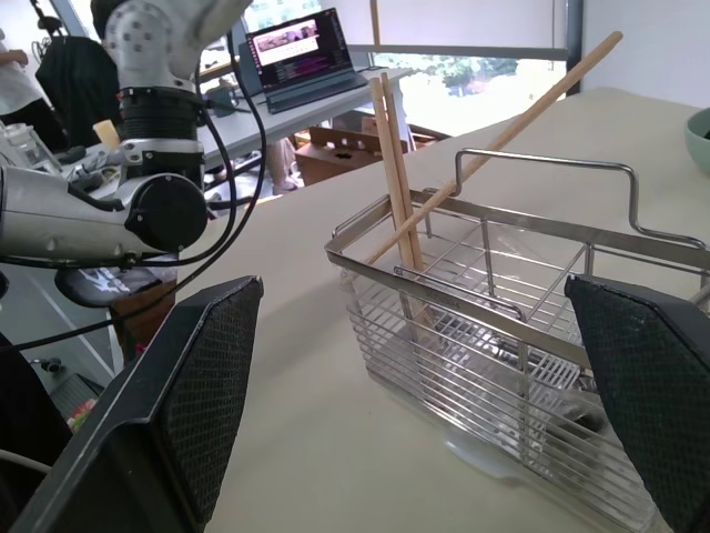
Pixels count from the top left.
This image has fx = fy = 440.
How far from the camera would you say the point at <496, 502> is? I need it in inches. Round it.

10 in.

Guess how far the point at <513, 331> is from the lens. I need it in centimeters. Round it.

20 cm.

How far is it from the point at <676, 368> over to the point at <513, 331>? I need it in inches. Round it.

5 in.

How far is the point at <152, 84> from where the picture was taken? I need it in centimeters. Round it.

34 cm.

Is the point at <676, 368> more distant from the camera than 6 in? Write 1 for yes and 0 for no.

0

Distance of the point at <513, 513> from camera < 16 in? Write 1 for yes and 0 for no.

1

